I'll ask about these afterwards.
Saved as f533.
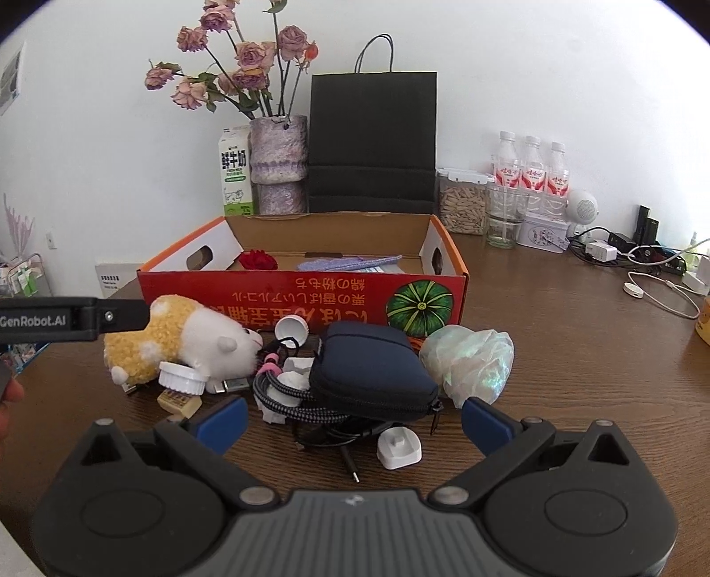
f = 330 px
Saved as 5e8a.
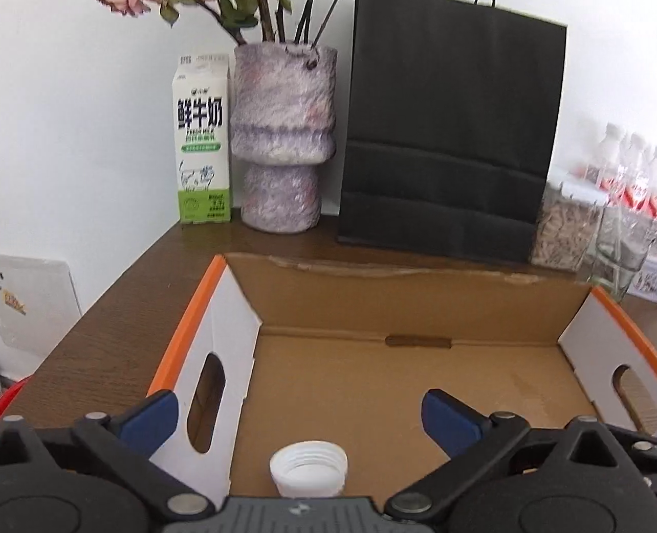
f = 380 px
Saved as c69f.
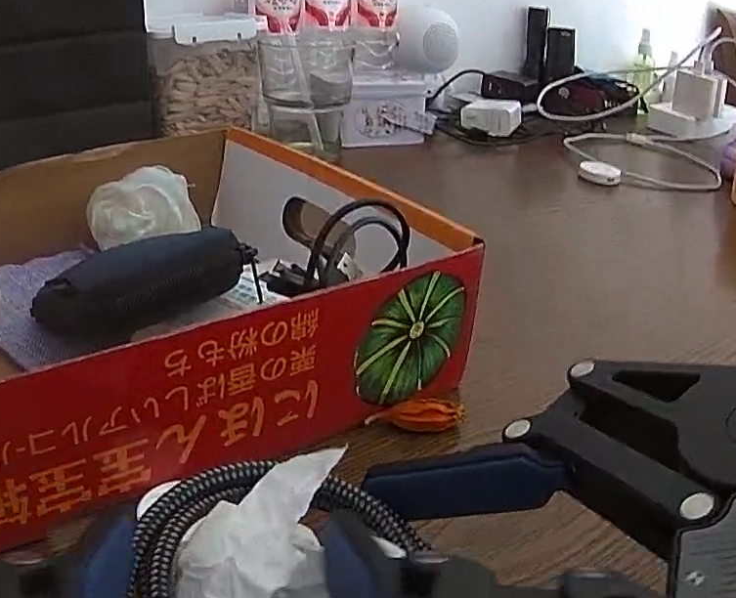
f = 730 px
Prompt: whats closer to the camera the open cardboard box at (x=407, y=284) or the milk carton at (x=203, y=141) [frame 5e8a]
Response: The open cardboard box.

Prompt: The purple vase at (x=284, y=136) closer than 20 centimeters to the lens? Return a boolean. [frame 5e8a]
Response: False

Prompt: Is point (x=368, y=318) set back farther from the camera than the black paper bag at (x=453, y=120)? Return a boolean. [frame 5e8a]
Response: False

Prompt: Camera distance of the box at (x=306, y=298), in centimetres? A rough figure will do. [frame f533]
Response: Around 29 centimeters.

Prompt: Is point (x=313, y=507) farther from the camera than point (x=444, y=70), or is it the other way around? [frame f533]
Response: Point (x=444, y=70).

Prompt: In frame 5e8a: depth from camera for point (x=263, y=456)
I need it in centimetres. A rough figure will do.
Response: Around 21 centimeters.

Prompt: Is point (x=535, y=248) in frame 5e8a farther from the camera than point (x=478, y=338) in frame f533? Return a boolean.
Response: True

